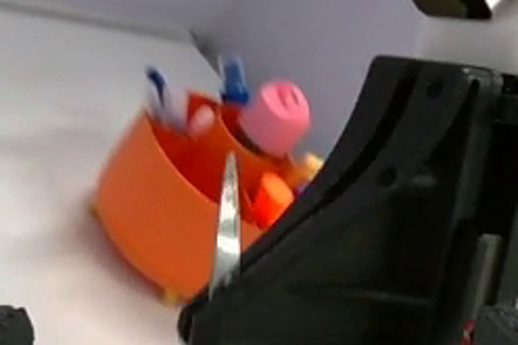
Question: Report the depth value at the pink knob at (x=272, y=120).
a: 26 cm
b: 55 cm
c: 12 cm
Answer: b

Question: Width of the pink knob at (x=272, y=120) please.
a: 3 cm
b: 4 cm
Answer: b

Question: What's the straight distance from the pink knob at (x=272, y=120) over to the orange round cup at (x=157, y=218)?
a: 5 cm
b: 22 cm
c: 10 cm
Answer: c

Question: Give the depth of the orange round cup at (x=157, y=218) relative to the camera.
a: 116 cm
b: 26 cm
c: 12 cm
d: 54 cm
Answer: d

